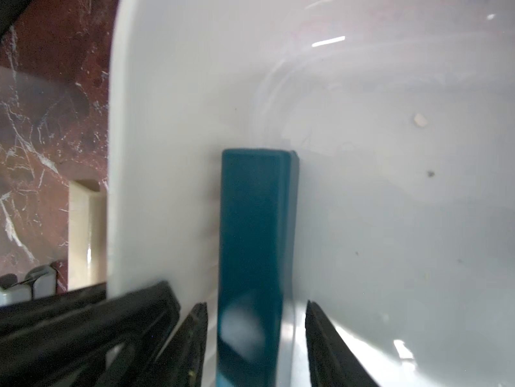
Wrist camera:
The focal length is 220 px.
In the wrist cam, what up/down offset separates the end effector's pointing axis from the teal stick located at (x=254, y=217)?
Up by 45 mm
